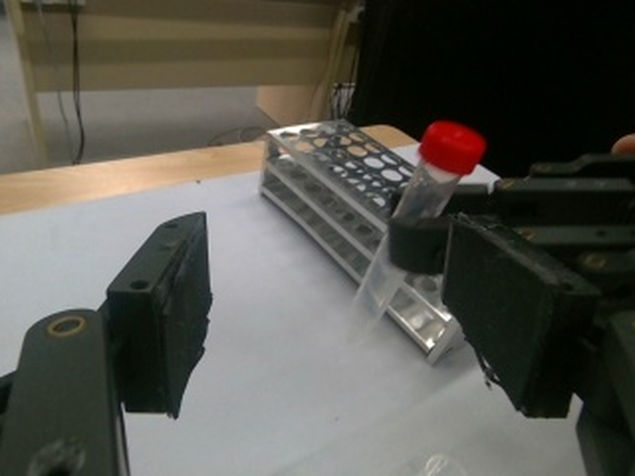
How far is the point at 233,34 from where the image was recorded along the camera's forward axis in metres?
1.543

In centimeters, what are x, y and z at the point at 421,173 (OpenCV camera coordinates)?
(3.8, -2.4, 16.1)

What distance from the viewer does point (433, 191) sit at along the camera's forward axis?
0.531 feet

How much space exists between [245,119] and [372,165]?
2.040 metres

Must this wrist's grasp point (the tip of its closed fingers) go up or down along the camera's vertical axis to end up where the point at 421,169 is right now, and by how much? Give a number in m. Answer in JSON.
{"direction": "up", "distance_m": 0.027}

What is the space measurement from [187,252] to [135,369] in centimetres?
2.4

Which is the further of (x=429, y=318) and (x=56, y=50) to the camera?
(x=56, y=50)

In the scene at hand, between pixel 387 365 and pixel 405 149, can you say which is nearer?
pixel 387 365

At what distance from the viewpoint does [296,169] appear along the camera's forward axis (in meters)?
0.410

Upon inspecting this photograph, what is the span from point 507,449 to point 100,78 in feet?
5.023

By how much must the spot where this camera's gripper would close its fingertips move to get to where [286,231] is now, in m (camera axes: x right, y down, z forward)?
(-0.031, -0.009, 0.304)

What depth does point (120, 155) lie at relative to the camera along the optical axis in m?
1.759

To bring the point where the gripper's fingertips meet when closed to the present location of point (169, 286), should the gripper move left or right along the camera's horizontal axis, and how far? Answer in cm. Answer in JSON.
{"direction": "left", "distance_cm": 2.7}

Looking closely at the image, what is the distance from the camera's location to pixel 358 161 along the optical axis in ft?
1.308

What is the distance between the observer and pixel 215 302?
32.6cm

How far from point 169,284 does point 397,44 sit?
153.2 cm

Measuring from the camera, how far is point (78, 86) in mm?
1346

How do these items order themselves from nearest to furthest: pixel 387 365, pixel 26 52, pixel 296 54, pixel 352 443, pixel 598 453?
pixel 598 453, pixel 352 443, pixel 387 365, pixel 26 52, pixel 296 54

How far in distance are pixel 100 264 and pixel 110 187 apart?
14.4cm

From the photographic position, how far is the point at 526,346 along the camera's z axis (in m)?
0.076

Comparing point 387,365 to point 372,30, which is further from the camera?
point 372,30

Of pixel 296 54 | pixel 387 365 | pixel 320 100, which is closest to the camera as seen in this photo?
pixel 387 365

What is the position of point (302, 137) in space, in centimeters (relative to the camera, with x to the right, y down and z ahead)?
(-1.5, -9.7, 41.6)

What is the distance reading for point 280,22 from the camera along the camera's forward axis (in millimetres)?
1614

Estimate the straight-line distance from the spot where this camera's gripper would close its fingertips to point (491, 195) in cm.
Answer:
9.7

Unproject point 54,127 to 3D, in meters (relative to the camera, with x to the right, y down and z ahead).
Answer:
(-1.000, -0.420, 1.559)

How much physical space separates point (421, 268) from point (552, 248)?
0.044 meters
